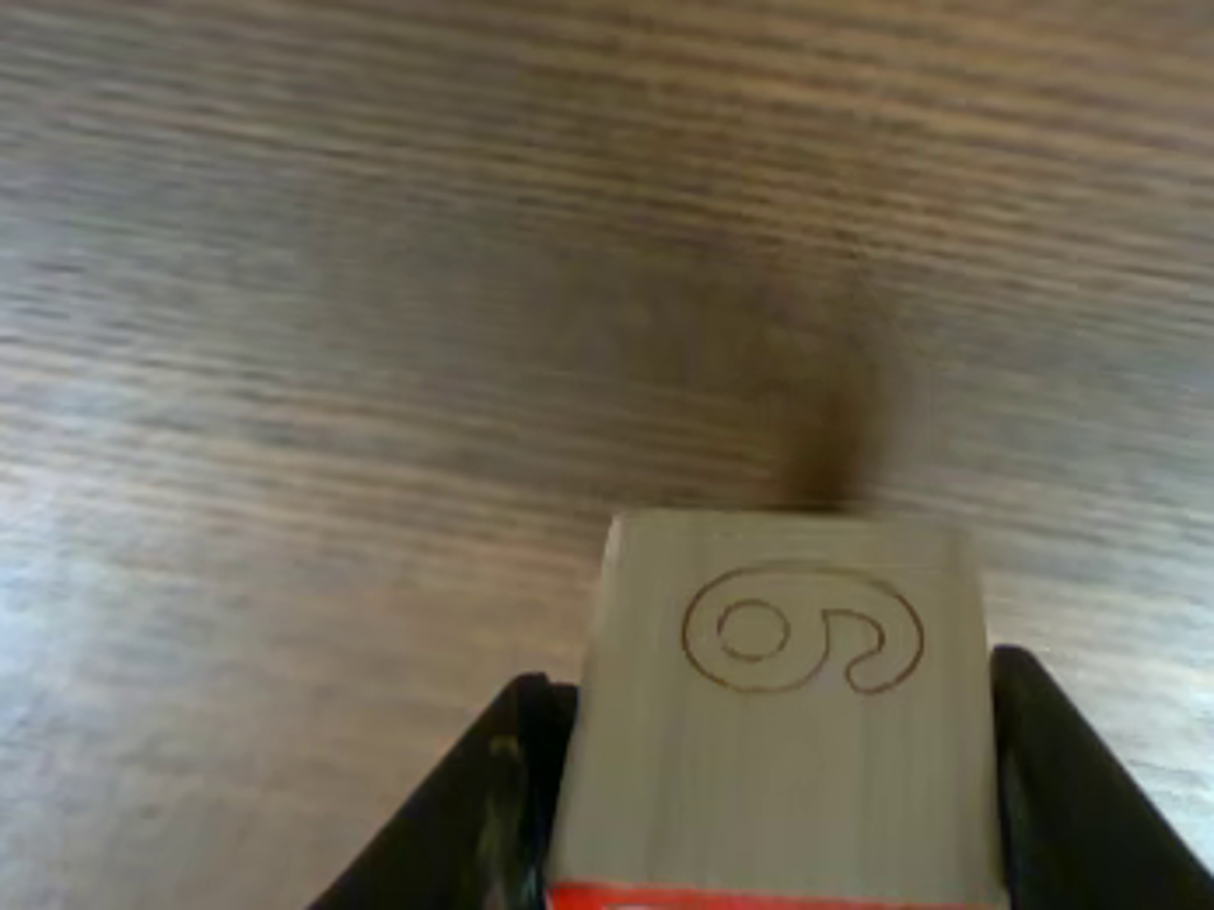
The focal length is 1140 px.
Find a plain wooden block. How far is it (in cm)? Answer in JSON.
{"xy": [778, 820], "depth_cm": 7.2}
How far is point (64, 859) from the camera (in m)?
0.14
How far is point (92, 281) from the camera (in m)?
0.12
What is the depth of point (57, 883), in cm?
14.2
